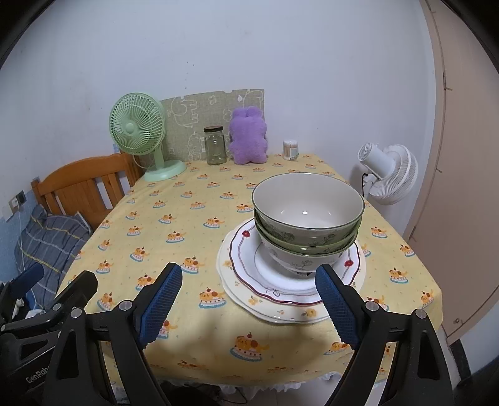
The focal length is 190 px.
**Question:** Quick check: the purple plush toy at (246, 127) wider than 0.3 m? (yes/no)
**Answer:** No.

